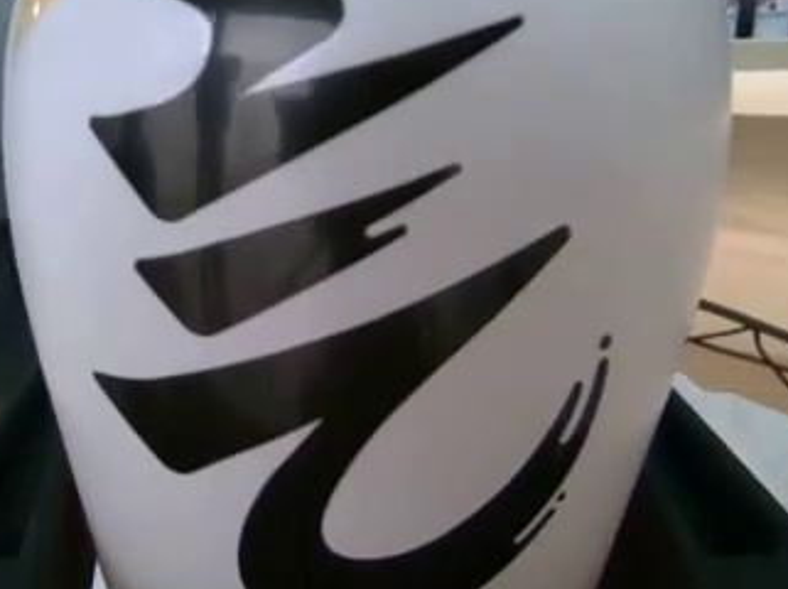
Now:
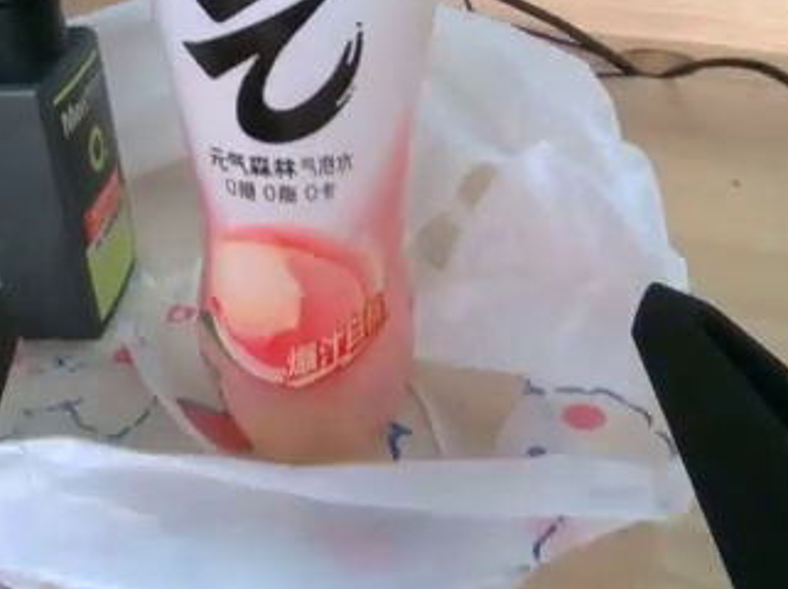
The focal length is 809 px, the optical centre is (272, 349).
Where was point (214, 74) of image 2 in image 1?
moved
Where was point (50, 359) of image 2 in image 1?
out of view
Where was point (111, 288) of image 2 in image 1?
out of view
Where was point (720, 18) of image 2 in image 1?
out of view
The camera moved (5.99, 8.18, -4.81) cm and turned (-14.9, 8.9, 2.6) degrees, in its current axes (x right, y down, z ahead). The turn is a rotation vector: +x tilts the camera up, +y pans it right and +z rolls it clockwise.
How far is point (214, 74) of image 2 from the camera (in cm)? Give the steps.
Same point in image 1: it moved, so can't triangulate
Estimated depth ≈ 16.7 cm
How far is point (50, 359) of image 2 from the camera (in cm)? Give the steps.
Same point in image 1: out of view, so can't triangulate
Estimated depth ≈ 28.6 cm
